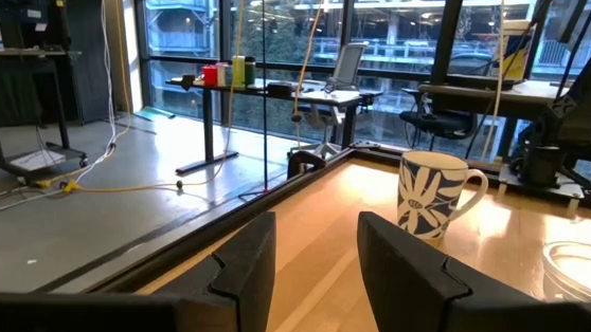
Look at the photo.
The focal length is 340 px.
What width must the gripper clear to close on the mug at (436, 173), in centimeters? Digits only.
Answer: 11.2
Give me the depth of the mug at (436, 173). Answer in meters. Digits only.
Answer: 0.437
